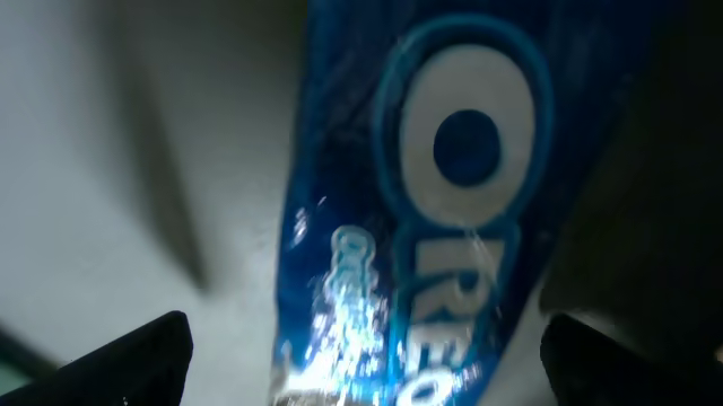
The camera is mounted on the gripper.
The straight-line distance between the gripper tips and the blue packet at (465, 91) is 66 mm.
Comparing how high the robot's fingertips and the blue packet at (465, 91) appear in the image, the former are lower.
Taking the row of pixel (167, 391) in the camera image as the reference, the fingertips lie above it.
